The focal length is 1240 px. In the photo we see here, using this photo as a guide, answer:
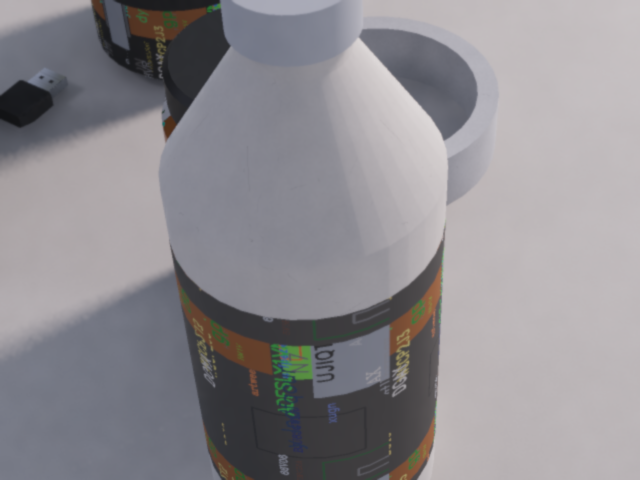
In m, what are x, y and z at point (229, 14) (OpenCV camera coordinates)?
(-0.019, -0.046, 0.255)

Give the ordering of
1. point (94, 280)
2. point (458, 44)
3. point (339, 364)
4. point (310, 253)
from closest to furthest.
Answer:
point (310, 253), point (339, 364), point (94, 280), point (458, 44)

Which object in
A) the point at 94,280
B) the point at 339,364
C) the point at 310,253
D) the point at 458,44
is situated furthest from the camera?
the point at 458,44

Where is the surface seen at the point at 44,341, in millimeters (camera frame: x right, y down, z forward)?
(-93, 34, 420)

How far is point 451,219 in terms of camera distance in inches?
17.80

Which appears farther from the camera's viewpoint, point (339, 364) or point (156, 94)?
point (156, 94)

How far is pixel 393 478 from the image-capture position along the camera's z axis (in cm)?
34.6

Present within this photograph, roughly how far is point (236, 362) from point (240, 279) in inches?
1.30

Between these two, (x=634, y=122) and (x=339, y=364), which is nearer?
(x=339, y=364)

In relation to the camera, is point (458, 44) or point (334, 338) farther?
point (458, 44)

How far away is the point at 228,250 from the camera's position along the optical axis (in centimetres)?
27.5

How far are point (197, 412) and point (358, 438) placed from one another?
8.9 centimetres

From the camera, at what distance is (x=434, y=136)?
29.3 cm

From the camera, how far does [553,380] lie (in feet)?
1.314

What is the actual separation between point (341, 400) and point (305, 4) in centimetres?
10.6

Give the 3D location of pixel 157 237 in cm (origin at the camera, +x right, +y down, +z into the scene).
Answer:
(-5.9, -0.1, 45.2)

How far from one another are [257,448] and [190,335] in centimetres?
3.6

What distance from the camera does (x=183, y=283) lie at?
0.303 metres

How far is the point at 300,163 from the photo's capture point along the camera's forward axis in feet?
0.874

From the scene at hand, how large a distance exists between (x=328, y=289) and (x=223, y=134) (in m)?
0.042

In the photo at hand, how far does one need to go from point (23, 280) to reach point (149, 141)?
0.081 meters

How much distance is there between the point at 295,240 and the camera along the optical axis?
271 mm

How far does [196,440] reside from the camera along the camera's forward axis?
39.0 centimetres
